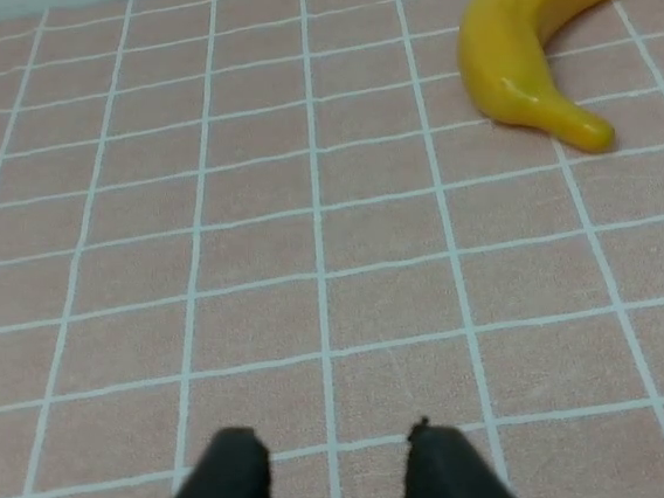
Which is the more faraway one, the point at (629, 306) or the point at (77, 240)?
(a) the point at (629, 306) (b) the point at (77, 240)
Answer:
(b)
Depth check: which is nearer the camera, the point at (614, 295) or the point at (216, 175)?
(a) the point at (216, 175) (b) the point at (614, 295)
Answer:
(b)
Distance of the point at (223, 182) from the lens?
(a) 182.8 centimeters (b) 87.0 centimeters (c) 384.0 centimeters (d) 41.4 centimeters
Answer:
(d)
